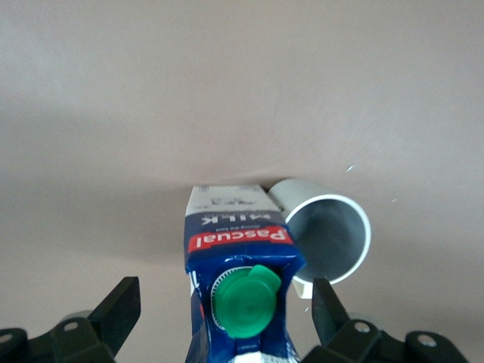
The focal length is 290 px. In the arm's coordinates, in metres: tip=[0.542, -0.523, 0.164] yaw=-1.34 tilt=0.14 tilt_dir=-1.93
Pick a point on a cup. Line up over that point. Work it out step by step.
Cup: at (327, 235)
Where the gripper would land: (225, 295)
Offset right in the image ~ 0.111 m
Offset up in the image ~ -0.015 m (measured parallel to the ground, though from here the point appears above the landing spot)
Image right, in the arm's axes = (cos(yaw), sin(yaw)) = (cos(-1.34), sin(-1.34)) = (0.229, -0.973)
Image up, in the arm's axes = (-sin(yaw), cos(yaw)) = (0.973, 0.229)
Move = offset right * image right + offset up * image up = 0.111 * (0.229, -0.973) + (-0.015) * (0.973, 0.229) = (0.011, -0.111) m
Goal = tip + move = (0.542, -0.523) + (0.011, -0.111) = (0.553, -0.634) m
Distance to move = sqrt(0.011**2 + (-0.111)**2) = 0.112 m
Lined up to begin with (within 0.02 m)? 0.112 >= 0.02, so no
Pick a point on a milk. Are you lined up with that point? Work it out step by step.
Milk: at (235, 265)
Where the gripper would land: (225, 295)
Offset right in the image ~ 0.005 m
Offset up in the image ~ 0.018 m
Image right, in the arm's axes = (cos(yaw), sin(yaw)) = (cos(-1.34), sin(-1.34)) = (0.229, -0.973)
Image up, in the arm's axes = (-sin(yaw), cos(yaw)) = (0.973, 0.229)
Move = offset right * image right + offset up * image up = 0.005 * (0.229, -0.973) + 0.018 * (0.973, 0.229) = (0.019, -0.001) m
Goal = tip + move = (0.542, -0.523) + (0.019, -0.001) = (0.561, -0.524) m
Distance to move = sqrt(0.019**2 + (-0.001)**2) = 0.019 m
Lined up (within 0.02 m)? 0.019 < 0.02, so yes
